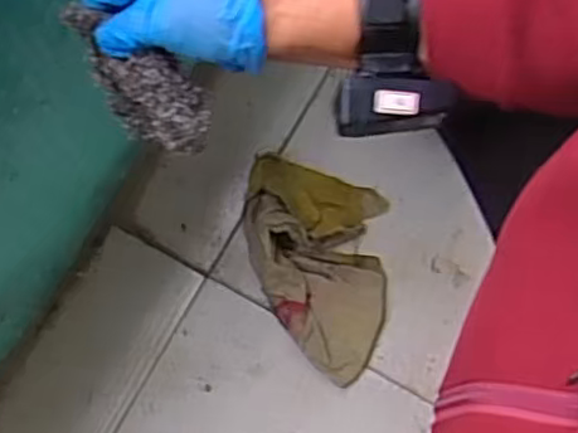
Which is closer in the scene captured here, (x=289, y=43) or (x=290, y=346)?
(x=289, y=43)

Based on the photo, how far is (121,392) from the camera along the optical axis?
0.936 meters

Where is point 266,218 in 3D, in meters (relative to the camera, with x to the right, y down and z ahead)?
(-0.026, 0.002, 0.927)

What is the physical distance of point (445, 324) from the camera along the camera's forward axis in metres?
0.965

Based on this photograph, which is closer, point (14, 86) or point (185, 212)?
point (14, 86)

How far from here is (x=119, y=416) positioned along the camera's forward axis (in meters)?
0.930

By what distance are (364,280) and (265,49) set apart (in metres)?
0.523

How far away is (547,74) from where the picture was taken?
445mm

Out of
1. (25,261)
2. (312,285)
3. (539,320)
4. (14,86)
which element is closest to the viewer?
(539,320)

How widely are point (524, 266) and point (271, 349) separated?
61.5cm

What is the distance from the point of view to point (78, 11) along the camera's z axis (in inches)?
19.29

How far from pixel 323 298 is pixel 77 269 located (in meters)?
0.306

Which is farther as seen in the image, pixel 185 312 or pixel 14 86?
pixel 185 312

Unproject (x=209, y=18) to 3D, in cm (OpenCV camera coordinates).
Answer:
(-4.7, -11.7, 46.7)

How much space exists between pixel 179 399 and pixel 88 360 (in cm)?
11.9

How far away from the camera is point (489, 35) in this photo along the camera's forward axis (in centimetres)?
44.2

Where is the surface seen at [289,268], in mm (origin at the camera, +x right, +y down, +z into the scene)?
(0, 61, 922)

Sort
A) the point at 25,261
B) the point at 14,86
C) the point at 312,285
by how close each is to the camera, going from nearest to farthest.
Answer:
the point at 14,86 < the point at 25,261 < the point at 312,285

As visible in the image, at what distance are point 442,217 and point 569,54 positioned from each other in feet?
1.871

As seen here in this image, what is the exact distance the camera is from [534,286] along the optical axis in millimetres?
354

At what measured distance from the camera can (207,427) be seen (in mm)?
933

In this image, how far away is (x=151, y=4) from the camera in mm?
471

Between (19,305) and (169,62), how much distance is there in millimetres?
454
